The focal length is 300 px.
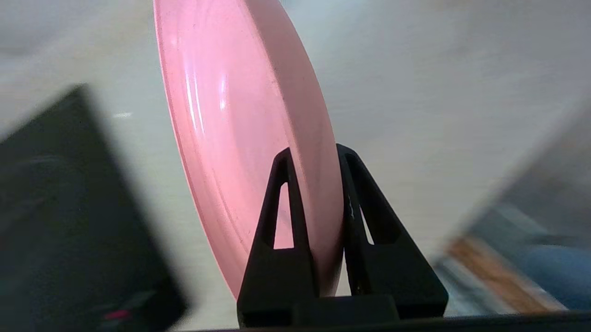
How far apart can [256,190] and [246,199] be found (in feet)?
0.057

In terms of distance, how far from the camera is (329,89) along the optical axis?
38.1 cm

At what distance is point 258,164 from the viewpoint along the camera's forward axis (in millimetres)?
185

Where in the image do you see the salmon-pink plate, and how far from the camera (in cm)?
(231, 115), 20.3 cm

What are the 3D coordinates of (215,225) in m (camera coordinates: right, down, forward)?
(-0.062, 0.043, 0.233)

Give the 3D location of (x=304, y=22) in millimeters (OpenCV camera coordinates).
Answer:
(13, -234, 472)

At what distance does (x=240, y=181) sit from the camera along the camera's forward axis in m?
0.209

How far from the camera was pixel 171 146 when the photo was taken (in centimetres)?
38.0

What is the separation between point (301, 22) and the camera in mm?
471

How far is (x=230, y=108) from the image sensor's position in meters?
0.202

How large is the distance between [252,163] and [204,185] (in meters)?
0.070

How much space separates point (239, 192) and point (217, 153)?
0.121ft

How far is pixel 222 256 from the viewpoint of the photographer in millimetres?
224

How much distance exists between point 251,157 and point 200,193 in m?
0.076

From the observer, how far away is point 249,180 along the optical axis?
0.198 metres
